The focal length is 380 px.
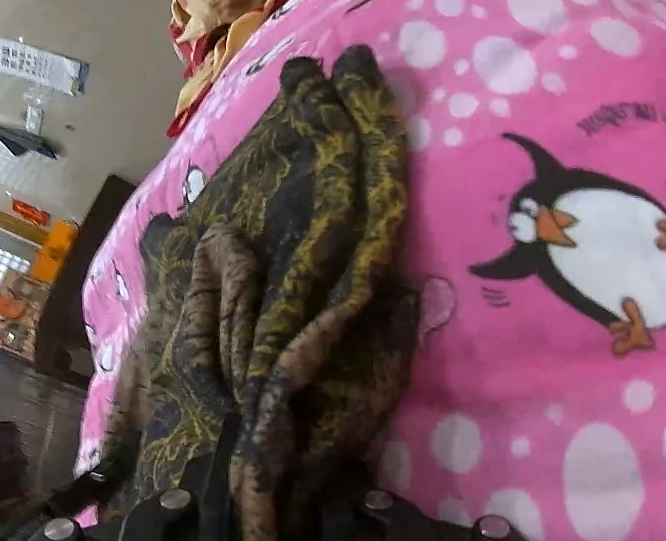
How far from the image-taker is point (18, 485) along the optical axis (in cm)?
16.5

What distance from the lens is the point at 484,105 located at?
0.310 ft

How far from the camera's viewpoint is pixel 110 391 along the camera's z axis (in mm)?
345

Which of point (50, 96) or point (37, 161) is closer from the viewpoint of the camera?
point (50, 96)

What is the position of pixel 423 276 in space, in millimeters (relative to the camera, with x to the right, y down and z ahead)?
(23, 1, 96)

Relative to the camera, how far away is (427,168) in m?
0.101

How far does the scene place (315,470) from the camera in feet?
0.267

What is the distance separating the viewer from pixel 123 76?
116.8 cm

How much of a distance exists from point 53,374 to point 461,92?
2.412 m

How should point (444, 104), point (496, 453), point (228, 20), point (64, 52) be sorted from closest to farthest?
point (496, 453) → point (444, 104) → point (228, 20) → point (64, 52)

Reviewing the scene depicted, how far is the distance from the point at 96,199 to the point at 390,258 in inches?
69.79

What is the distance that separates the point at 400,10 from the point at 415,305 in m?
0.114

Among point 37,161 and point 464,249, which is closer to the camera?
point 464,249

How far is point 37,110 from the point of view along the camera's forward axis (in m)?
1.237

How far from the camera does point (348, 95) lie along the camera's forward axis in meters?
0.119

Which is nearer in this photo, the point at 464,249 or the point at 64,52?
the point at 464,249

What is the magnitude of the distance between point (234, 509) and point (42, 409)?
2423 millimetres

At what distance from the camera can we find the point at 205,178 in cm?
23.4

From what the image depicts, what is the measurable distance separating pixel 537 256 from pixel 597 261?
1.4cm

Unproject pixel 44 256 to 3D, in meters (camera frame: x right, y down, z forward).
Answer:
(-1.227, -0.108, 1.318)

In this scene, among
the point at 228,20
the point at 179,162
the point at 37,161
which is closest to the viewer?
the point at 179,162

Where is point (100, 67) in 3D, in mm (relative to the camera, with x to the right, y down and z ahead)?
(-828, -821, 1116)

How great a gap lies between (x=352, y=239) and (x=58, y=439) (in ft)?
7.963
